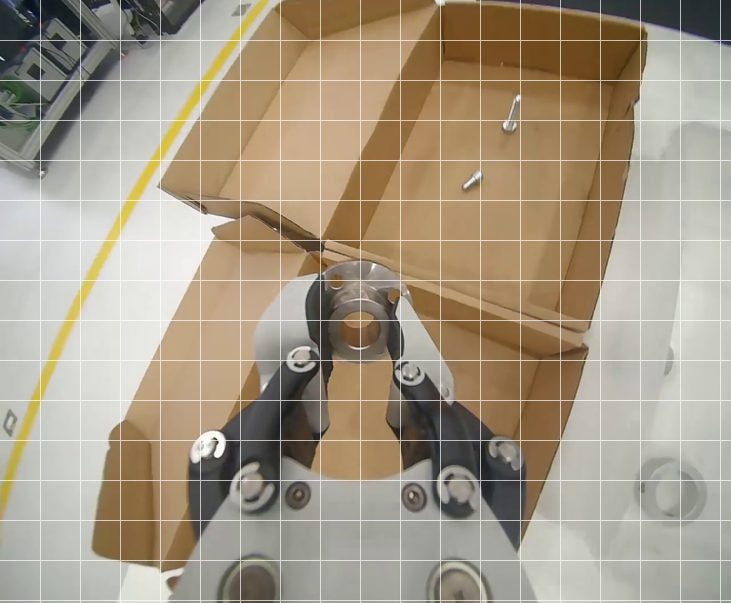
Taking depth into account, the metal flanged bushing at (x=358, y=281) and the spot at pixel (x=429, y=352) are 0.048 m apart.
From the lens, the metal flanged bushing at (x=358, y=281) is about 0.127 m away.
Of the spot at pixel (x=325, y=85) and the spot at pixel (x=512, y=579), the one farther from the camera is the spot at pixel (x=325, y=85).
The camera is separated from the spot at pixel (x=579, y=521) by 0.201 m.
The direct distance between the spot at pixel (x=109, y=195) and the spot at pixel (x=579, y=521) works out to 2.248 m.
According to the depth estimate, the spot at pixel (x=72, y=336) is 1.336 m from the camera.
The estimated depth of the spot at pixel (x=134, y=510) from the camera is 0.238 m.
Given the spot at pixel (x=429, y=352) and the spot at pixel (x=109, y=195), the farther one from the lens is the spot at pixel (x=109, y=195).
